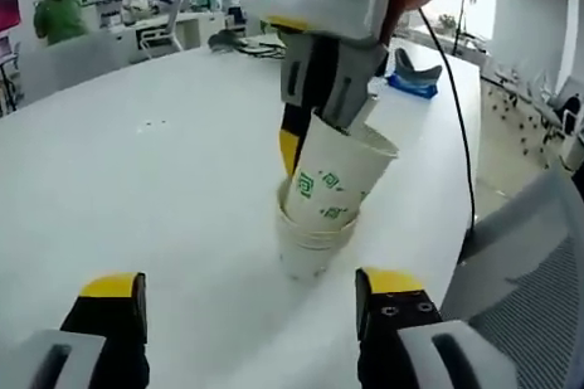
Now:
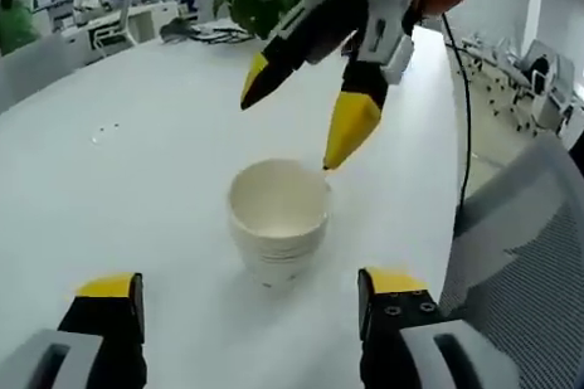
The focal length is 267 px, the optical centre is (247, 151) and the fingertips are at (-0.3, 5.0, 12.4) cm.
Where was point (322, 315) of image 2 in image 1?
[327, 318]
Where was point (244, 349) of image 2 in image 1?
[252, 341]
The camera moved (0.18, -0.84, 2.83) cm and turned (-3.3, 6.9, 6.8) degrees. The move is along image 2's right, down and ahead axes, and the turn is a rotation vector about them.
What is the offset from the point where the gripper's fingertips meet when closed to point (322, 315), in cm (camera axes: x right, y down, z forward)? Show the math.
Same point in image 1: (327, 318)
Lens distortion: large, but it mostly cancels out here
Without the rotation = (327, 318) rotated by (3.3, -6.9, -6.8) degrees = (308, 285)
Shift in y = 285 - 315 = -30 px
Pixels from centre = 285 - 151 = 134 px
Depth = (focal length * move down - pixels from centre * move ahead) / shift = (267 * (-0.84) - 134 * 2.83) / (-30) = (-224.28 - 379.22) / (-30) = -603.5 / (-30) = 20.1 cm
Right of the camera ~ 6.8 cm
Down from the camera ~ 14.7 cm
From the fingertips = (right, down, depth) - fingertips = (6.8, 14.7, 20.1) - (-0.3, 5.0, 12.4) = (7.1, 9.7, 7.7) cm
Between the fingers? no
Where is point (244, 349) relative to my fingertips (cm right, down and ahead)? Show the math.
Same point in image 1: (252, 341)
Lens distortion: too large to triangulate
Depth by eye ~ 18.8 cm
Right of the camera ~ -0.2 cm
Down from the camera ~ 17.4 cm
From the fingertips = (right, down, depth) - fingertips = (-0.2, 17.4, 18.8) - (-0.3, 5.0, 12.4) = (0.1, 12.4, 6.4) cm
Between the fingers? no
